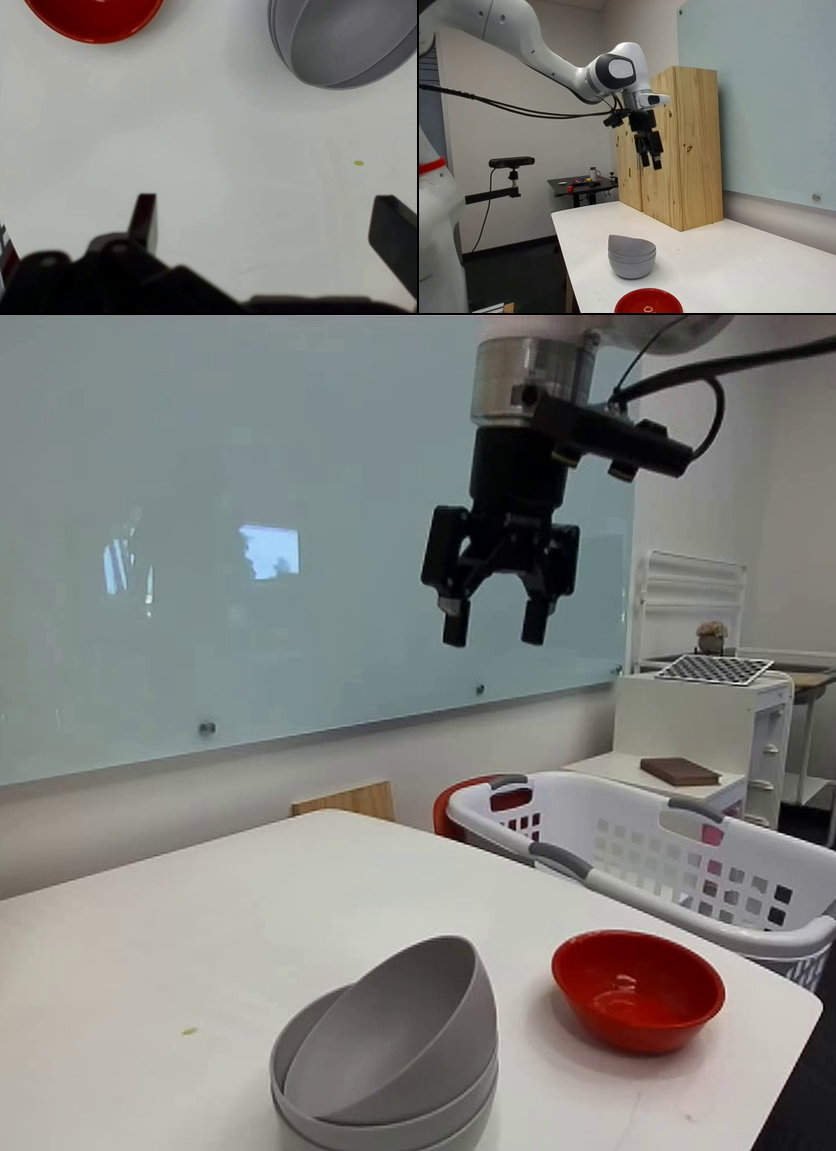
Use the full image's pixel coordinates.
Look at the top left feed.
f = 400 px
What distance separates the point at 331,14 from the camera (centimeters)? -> Depth: 46.3 cm.
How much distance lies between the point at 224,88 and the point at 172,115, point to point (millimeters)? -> Roughly 79 mm in a straight line.
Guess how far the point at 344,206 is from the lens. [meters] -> Around 0.631 m.
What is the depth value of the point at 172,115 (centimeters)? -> About 54.0 cm from the camera.
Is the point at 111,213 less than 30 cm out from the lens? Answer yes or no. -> No
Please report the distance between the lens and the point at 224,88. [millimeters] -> Approximately 528 mm.
